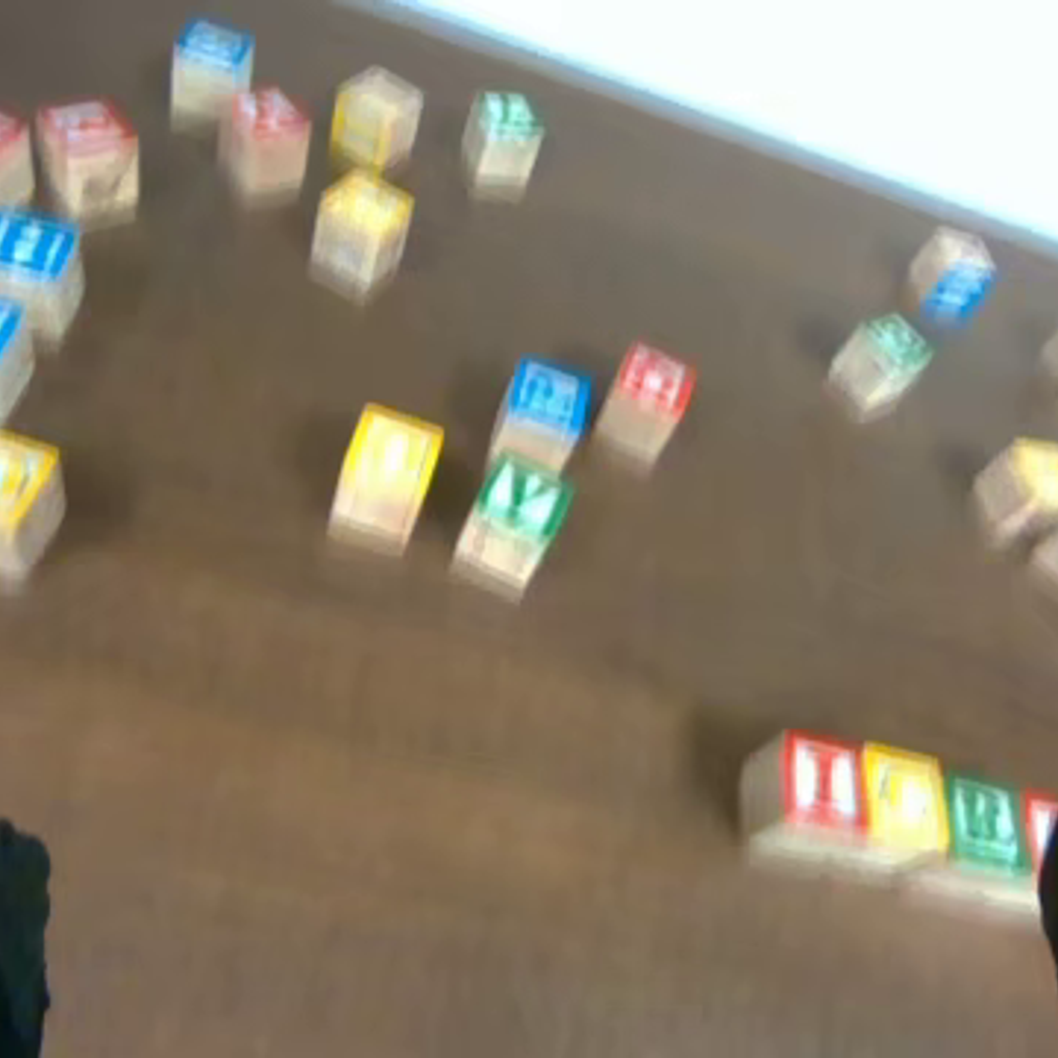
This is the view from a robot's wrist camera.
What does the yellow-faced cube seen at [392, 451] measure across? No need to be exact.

Approximately 0.03 meters.

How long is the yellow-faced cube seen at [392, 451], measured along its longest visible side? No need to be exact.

Approximately 0.05 meters.

